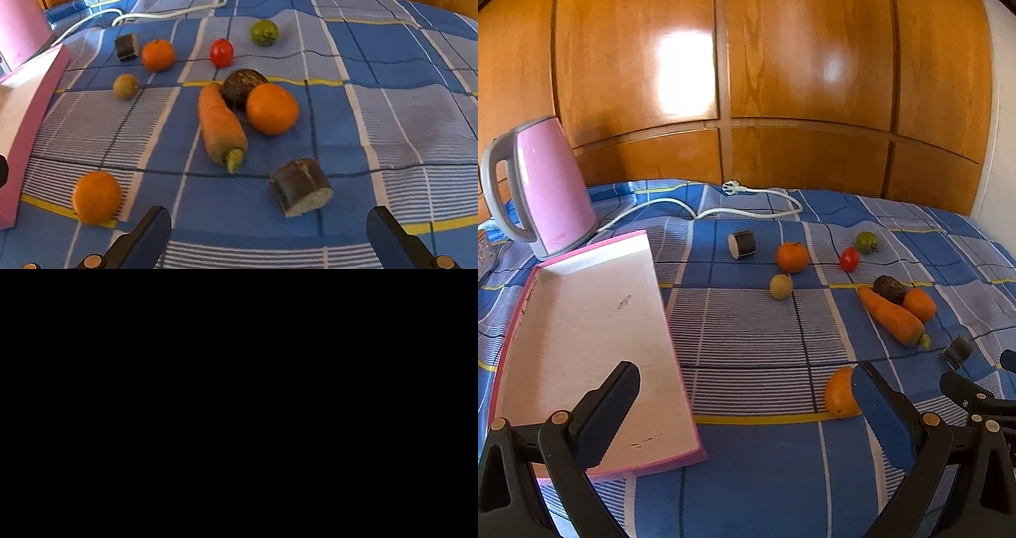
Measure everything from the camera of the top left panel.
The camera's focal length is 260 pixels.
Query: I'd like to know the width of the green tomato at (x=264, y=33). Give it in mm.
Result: 33 millimeters
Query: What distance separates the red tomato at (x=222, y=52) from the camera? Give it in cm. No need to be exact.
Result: 25 centimeters
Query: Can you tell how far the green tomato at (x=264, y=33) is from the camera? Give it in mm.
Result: 273 millimeters
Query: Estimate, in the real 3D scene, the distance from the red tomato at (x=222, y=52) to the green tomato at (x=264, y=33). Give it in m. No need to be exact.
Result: 0.06 meters
